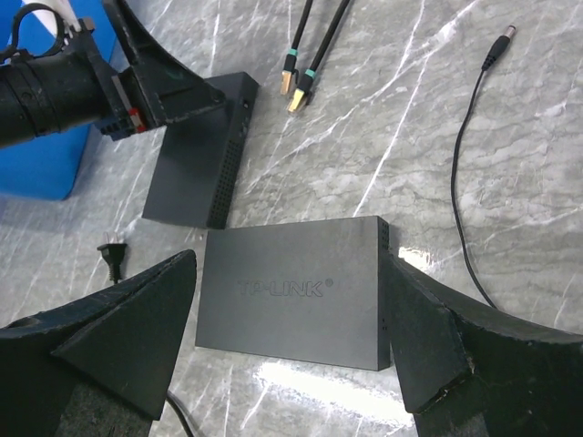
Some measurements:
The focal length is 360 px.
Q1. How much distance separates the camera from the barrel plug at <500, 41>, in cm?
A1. About 24.7 cm

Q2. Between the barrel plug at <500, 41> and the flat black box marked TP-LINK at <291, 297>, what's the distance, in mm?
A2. About 232 mm

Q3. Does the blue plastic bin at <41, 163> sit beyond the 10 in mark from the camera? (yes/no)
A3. Yes

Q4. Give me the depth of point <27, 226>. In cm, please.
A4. About 57.2 cm

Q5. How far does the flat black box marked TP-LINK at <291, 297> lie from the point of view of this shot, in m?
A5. About 0.260 m

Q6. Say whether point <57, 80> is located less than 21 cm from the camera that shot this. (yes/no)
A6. No

